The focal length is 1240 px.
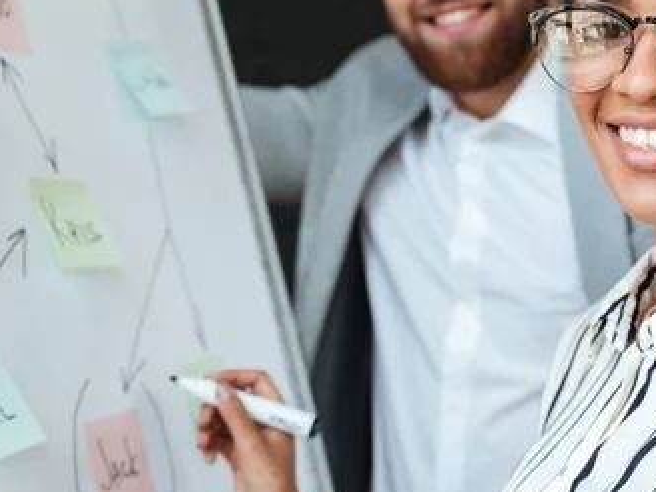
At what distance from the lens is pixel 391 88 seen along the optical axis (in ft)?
5.44

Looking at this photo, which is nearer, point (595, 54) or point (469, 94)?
point (595, 54)

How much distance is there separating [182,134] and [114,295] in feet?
0.69

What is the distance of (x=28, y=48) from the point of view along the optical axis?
41.4 inches

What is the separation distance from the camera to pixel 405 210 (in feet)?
5.18

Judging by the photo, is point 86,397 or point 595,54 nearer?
point 595,54

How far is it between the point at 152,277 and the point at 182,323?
0.19 feet

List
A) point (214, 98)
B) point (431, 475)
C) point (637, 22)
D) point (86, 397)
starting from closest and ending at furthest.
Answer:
point (637, 22)
point (86, 397)
point (214, 98)
point (431, 475)

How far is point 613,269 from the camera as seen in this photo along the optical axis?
139cm

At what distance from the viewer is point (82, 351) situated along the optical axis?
1044mm

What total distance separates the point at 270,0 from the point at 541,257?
72cm

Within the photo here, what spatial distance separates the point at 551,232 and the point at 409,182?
0.65 feet

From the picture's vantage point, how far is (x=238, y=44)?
1.93 m

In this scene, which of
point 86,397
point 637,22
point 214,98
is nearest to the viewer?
point 637,22

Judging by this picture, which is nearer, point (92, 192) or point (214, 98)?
point (92, 192)

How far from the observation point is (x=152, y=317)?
1.13m

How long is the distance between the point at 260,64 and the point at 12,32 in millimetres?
947

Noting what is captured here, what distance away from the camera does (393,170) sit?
1611 mm

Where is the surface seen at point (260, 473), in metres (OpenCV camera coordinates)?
(-0.06, 0.20, 1.14)

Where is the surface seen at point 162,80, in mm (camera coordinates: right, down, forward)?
(-160, -160, 1206)

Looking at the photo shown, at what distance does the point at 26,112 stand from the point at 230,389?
306 mm

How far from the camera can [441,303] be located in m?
1.54

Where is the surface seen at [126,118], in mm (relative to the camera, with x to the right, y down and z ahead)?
(-186, -118, 1153)
